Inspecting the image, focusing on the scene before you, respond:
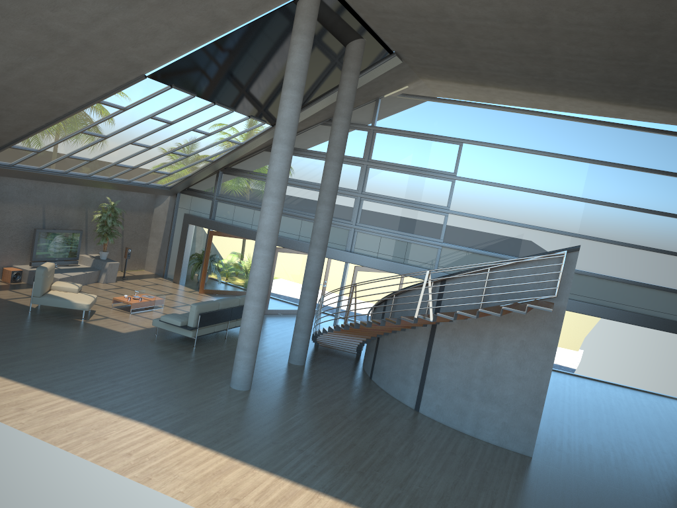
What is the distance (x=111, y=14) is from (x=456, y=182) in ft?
30.6

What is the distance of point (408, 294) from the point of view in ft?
38.1

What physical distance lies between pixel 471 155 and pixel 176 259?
9.86 meters

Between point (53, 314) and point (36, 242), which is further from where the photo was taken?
point (36, 242)

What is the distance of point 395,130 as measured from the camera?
15740 mm

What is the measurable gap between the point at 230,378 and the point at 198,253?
30.9 ft

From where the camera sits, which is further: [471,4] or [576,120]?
[576,120]

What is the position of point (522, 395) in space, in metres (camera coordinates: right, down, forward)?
(3.11, 2.39, 9.89)

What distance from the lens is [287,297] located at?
17.4m

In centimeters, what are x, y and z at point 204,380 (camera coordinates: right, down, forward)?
(-242, 228, 1059)

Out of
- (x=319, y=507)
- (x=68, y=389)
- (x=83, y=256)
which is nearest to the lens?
(x=319, y=507)

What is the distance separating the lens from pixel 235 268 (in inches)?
737

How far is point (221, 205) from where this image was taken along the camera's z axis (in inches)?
723

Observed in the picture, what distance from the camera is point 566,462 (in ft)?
32.7

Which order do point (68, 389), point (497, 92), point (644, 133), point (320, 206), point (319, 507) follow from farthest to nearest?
point (497, 92)
point (644, 133)
point (320, 206)
point (68, 389)
point (319, 507)

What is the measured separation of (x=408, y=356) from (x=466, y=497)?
3681 millimetres

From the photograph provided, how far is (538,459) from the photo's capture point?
983 centimetres

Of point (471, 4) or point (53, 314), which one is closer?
point (471, 4)

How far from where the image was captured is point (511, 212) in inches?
590

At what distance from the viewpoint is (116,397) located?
9094mm

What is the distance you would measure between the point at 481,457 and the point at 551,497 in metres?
1.26

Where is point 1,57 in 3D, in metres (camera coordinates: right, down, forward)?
(-5.29, -3.08, 9.20)

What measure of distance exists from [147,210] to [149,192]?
168 cm
